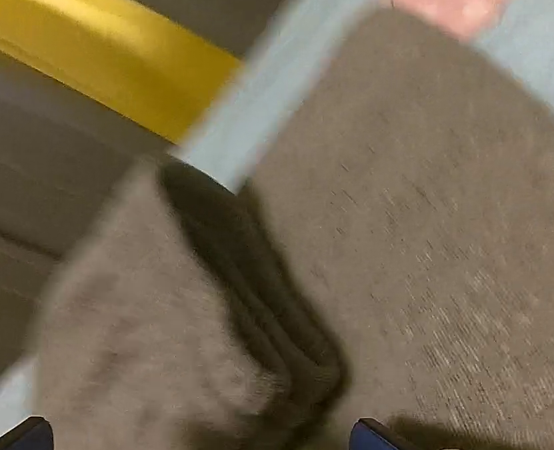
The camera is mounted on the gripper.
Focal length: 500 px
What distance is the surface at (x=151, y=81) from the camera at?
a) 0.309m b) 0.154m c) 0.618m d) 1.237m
d

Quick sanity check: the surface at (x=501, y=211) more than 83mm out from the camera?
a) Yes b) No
a

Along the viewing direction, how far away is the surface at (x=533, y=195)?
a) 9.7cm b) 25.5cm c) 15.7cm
c

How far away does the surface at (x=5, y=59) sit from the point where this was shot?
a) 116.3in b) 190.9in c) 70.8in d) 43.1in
d

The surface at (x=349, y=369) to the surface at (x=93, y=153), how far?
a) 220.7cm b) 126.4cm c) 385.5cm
b

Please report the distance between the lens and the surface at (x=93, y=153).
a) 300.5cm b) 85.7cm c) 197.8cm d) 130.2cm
d

